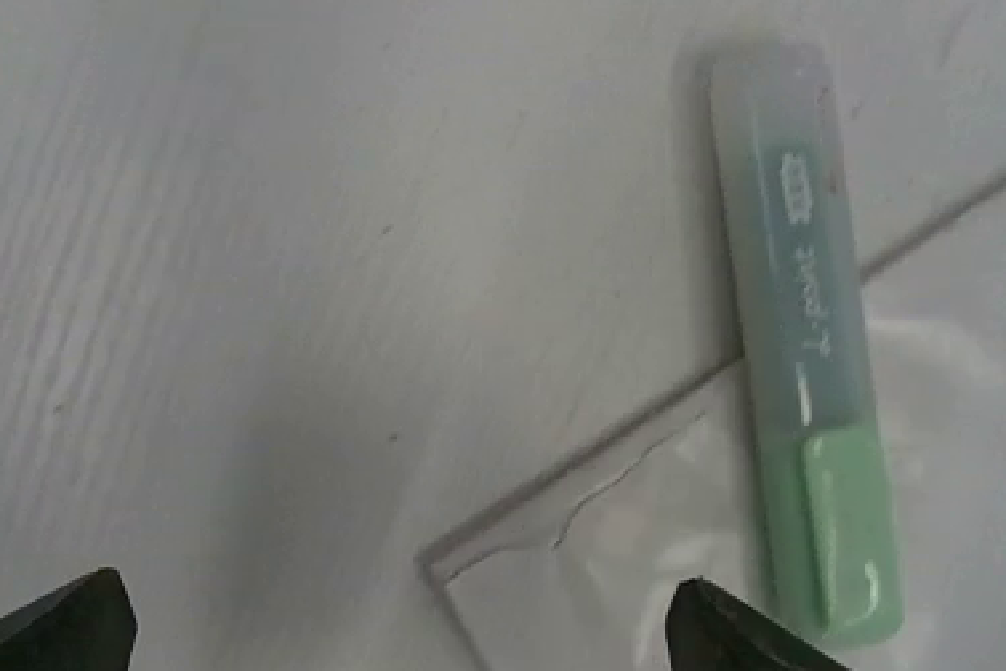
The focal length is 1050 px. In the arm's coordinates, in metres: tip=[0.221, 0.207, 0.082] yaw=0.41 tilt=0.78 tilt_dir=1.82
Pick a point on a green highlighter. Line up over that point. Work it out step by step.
Green highlighter: at (773, 97)
Where the gripper would land: (361, 525)
Error right in the picture ≈ 0.078 m
Error up in the picture ≈ 0.085 m
Picture right, in the arm's axes = (cos(yaw), sin(yaw)) = (cos(0.41), sin(0.41)) = (0.917, 0.399)
Picture up, in the arm's axes = (-sin(yaw), cos(yaw)) = (-0.399, 0.917)
Move = error right × picture right + error up × picture up = 0.078 × (0.917, 0.399) + 0.085 × (-0.399, 0.917) = (0.038, 0.109) m
Goal = tip + move = (0.221, 0.207) + (0.038, 0.109) = (0.259, 0.316) m
Distance to move = √(0.038² + 0.109²) = 0.115 m
Lined up to begin with (within 0.02 m)? 0.115 ≥ 0.02, so no
